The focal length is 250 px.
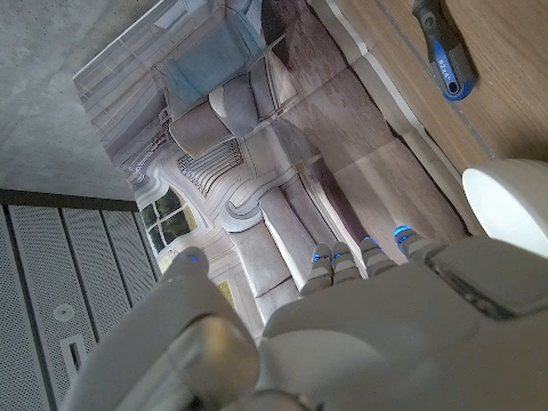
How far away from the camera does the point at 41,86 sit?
104.2 cm

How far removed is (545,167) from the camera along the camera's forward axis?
206 millimetres

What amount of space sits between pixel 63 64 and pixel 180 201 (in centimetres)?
63.3

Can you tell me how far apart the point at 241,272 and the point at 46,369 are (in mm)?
951

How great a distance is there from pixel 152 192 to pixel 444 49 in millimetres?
922

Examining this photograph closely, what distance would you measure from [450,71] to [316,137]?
1.229 feet

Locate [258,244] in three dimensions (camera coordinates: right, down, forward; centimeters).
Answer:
(-3.9, 10.0, 69.4)

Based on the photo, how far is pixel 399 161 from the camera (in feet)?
1.709

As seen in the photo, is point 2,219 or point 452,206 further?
point 2,219

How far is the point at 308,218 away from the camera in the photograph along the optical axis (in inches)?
22.44

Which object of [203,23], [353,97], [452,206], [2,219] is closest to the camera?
[452,206]

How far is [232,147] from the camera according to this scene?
730 millimetres

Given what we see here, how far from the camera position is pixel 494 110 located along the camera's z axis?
0.271 metres

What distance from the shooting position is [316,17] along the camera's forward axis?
27.65 inches

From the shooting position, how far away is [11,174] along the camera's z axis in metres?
1.291

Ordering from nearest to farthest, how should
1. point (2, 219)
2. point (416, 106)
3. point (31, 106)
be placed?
1. point (416, 106)
2. point (31, 106)
3. point (2, 219)

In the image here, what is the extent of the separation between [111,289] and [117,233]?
0.341 m

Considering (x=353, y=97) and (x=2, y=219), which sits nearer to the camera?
(x=353, y=97)

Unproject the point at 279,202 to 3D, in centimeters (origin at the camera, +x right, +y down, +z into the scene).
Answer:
(1.5, -0.5, 60.0)

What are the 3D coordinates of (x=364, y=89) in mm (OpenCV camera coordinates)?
(224, -260, 610)

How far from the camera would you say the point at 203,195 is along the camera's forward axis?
2.514 ft

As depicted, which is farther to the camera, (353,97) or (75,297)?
(75,297)

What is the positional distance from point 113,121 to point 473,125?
1.164 metres
